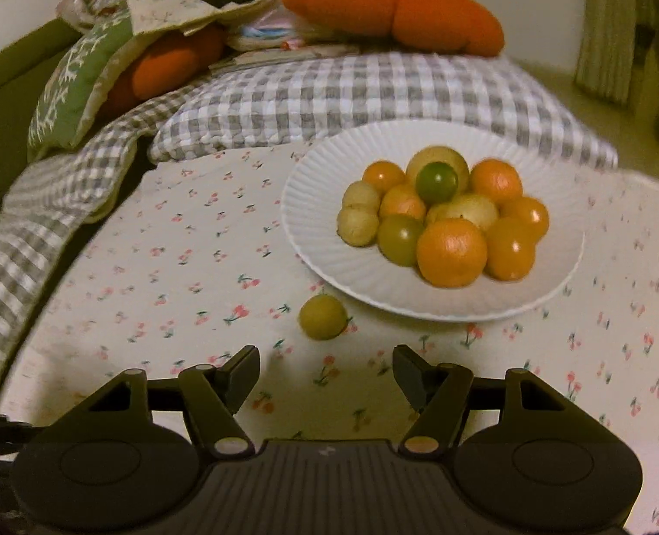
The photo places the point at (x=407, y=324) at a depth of 19.1 cm.
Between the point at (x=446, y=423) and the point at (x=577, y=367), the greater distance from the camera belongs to the point at (x=577, y=367).
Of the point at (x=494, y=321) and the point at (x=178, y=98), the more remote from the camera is the point at (x=178, y=98).
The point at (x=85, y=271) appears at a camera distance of 28.1 cm.
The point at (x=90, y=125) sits 37.7 cm from the camera.
